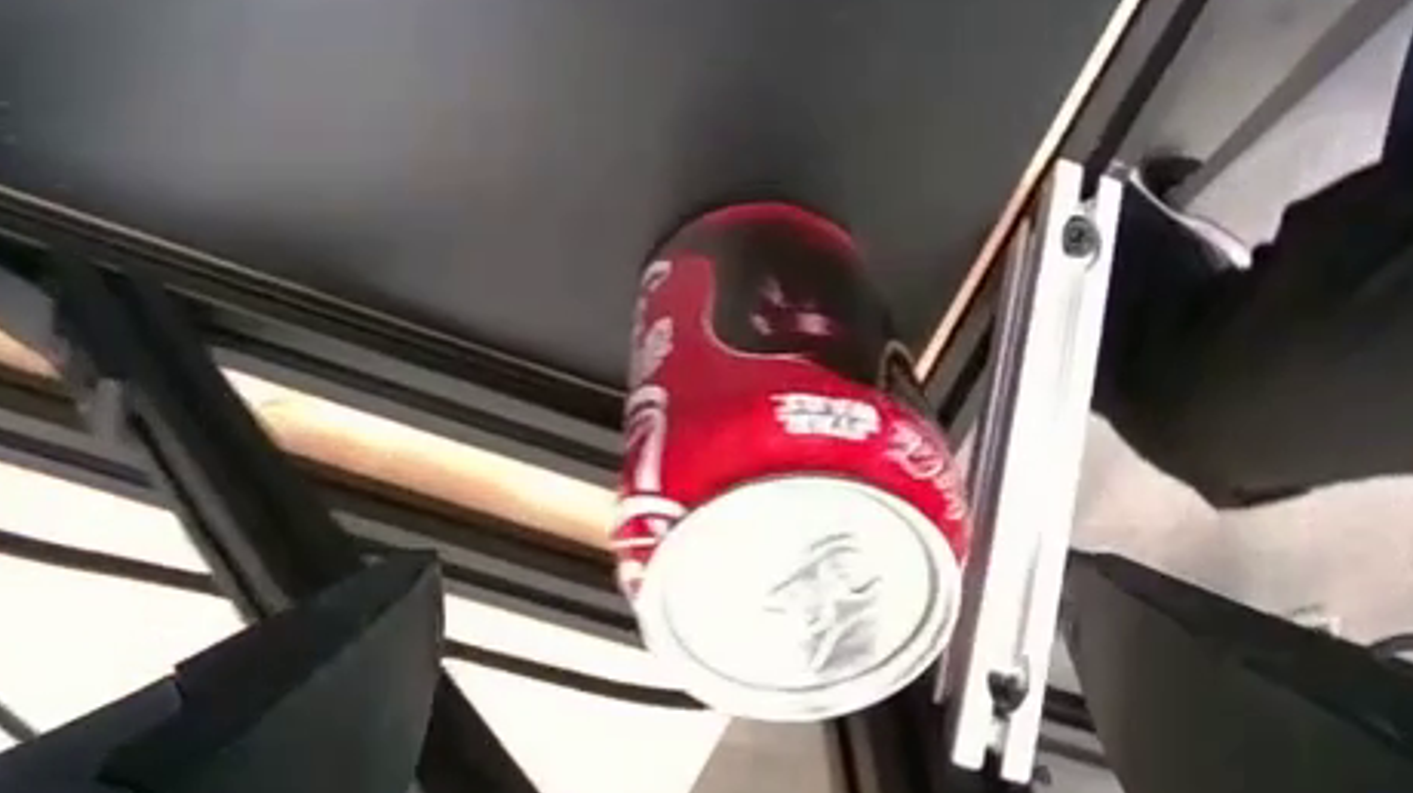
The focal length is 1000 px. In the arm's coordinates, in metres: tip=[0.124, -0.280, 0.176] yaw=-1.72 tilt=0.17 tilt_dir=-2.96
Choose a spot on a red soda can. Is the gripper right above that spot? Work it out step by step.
Red soda can: pixel (794, 496)
Going straight down, the gripper lands at: (666, 164)
Gap right in the image ≈ 0.015 m
Gap up in the image ≈ -0.024 m
Image right, in the arm's axes = (cos(yaw), sin(yaw)) = (cos(-1.72), sin(-1.72)) = (-0.149, -0.989)
Image up, in the arm's axes = (-sin(yaw), cos(yaw)) = (0.989, -0.149)
Move = gap right × image right + gap up × image up = 0.015 × (-0.149, -0.989) + (-0.024) × (0.989, -0.149) = (-0.026, -0.011) m
Goal = tip + move = (0.124, -0.280) + (-0.026, -0.011) = (0.098, -0.291) m
Length of the move = √((-0.026)² + (-0.011)²) = 0.028 m
Lined up (within 0.02 m)? 0.028 ≥ 0.02, so no
